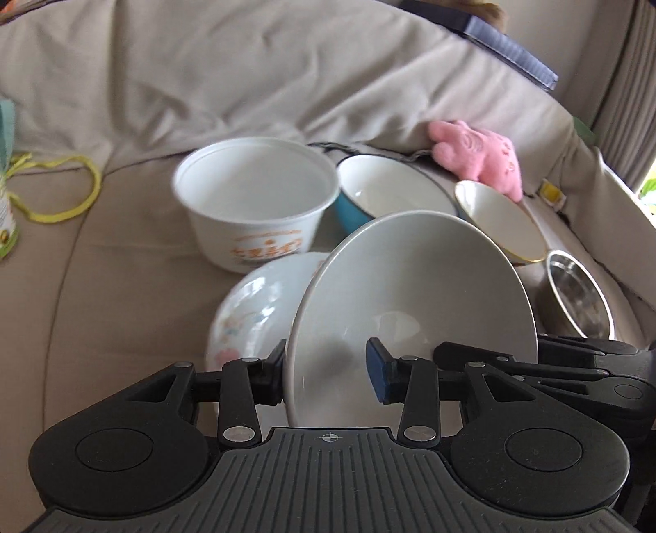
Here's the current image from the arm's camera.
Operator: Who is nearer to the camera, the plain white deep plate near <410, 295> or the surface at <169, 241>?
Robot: That's the plain white deep plate near <410, 295>.
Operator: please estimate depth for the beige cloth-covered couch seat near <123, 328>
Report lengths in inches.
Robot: It's 8.7 inches away.
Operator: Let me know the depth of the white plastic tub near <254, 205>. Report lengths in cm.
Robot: About 31.0 centimeters.
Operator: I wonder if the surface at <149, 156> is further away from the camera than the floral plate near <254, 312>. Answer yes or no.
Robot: Yes.
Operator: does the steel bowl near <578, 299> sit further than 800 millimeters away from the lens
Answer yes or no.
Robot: No.
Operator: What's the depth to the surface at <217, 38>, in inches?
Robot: Its depth is about 12.7 inches.
